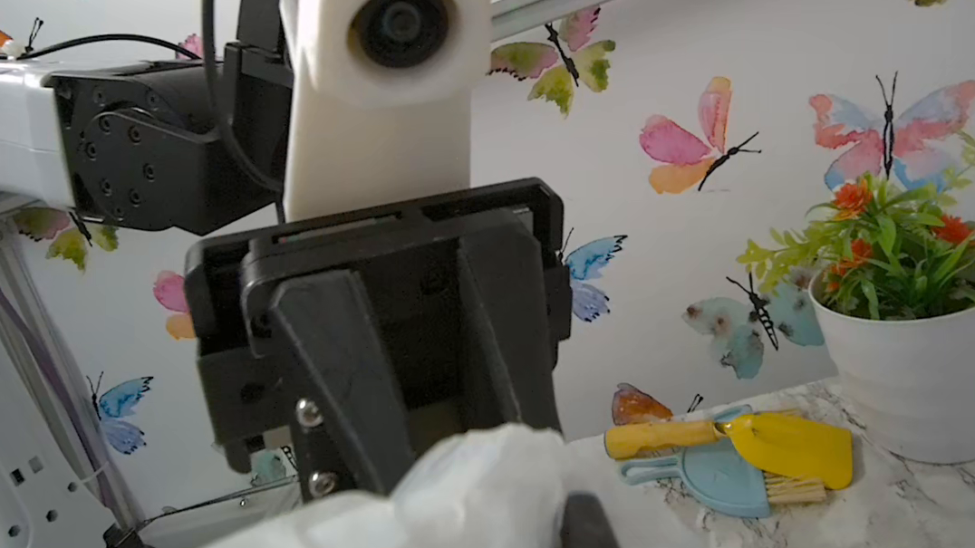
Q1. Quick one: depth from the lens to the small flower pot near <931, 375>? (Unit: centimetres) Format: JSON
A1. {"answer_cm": 40.1}

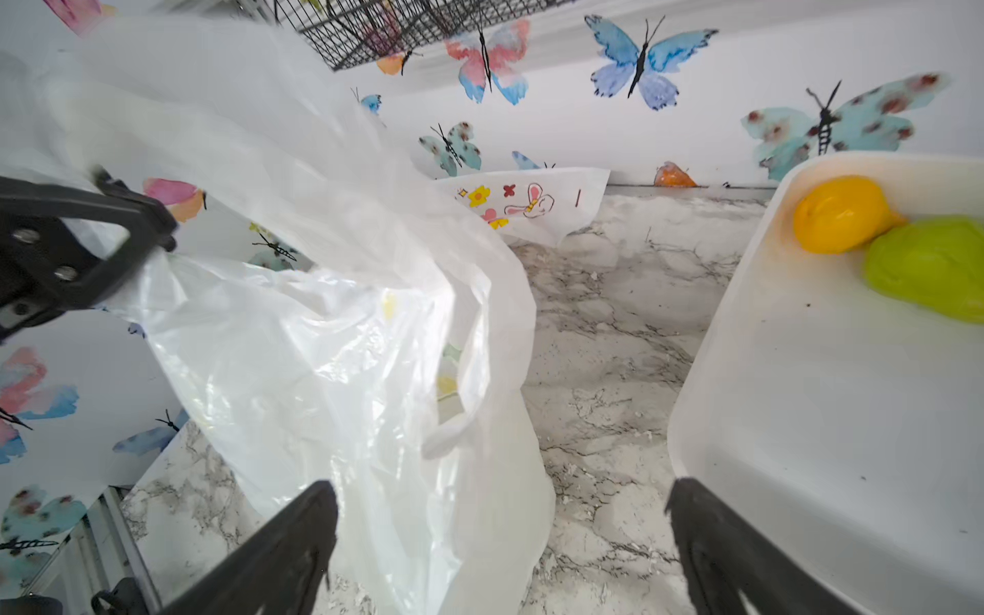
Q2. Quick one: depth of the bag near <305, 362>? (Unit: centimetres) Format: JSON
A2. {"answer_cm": 18.1}

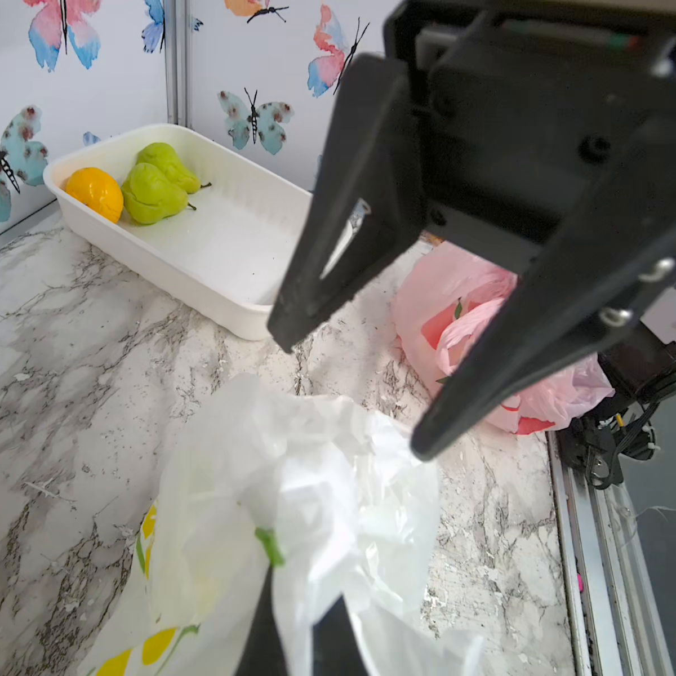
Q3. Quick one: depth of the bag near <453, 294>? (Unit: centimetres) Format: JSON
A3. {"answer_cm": 43.3}

